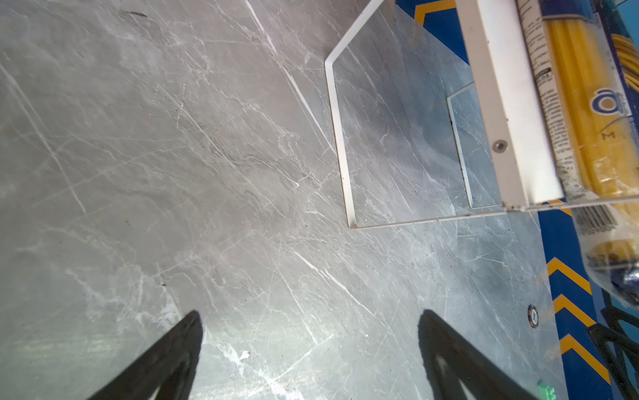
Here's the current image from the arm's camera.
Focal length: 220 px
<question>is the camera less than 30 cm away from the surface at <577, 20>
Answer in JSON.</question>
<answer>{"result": true}</answer>
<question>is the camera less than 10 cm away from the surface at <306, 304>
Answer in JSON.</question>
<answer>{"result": false}</answer>
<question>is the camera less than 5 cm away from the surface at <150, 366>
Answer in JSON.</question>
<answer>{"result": false}</answer>
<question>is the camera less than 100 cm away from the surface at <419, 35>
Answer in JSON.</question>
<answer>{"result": true}</answer>
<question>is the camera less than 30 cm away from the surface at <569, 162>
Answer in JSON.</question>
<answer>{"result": true}</answer>
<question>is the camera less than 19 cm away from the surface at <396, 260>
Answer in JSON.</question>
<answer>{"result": false}</answer>
